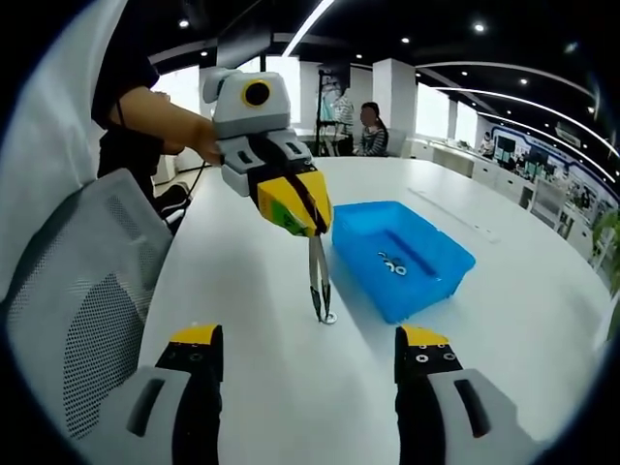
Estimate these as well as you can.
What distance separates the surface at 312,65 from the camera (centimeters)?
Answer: 336.0 cm
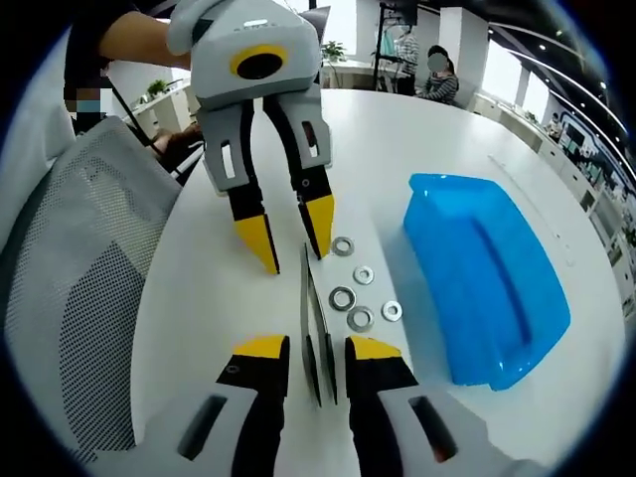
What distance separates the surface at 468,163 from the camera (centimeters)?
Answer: 27.8 cm
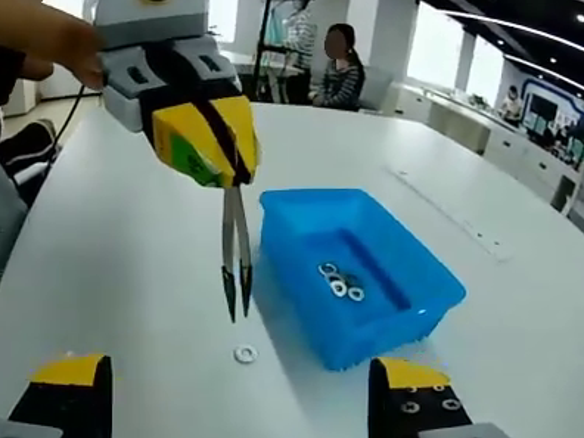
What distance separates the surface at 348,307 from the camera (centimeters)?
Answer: 24.9 cm
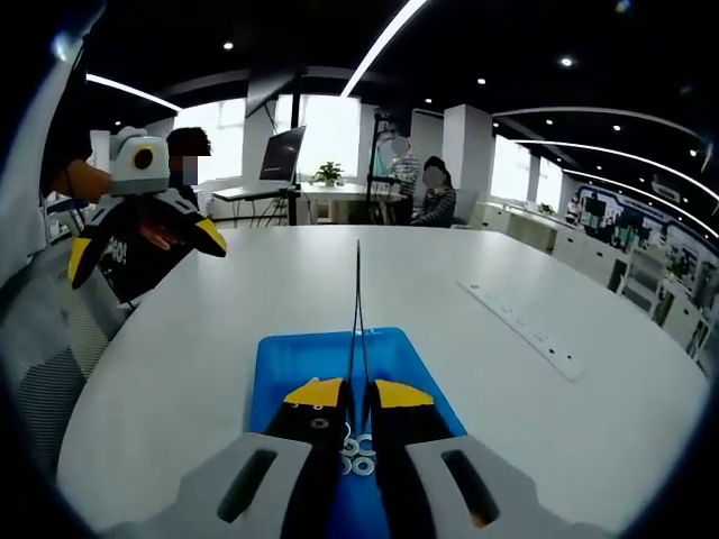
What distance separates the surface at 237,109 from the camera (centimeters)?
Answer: 321.9 cm
